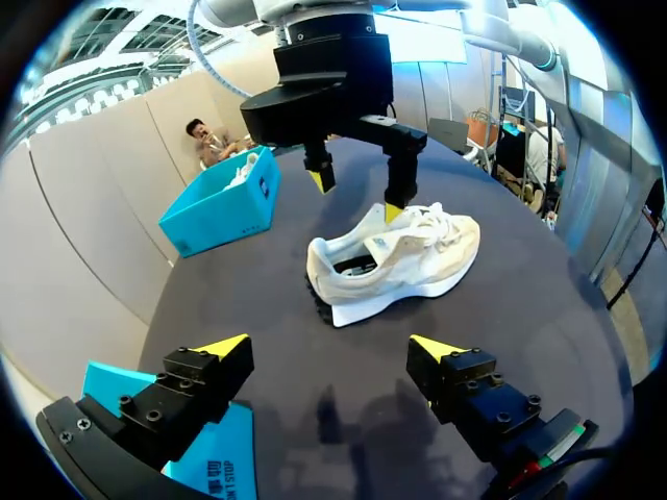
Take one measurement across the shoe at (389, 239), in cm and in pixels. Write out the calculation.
Physical size ≈ 13.4 cm
Edge pixels: (378, 204), (407, 296)
Size in pixels = √((407 − 378)² + (296 − 204)²) = 96 px
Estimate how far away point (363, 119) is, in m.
0.14
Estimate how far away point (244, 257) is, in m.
0.48
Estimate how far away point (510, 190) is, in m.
1.59
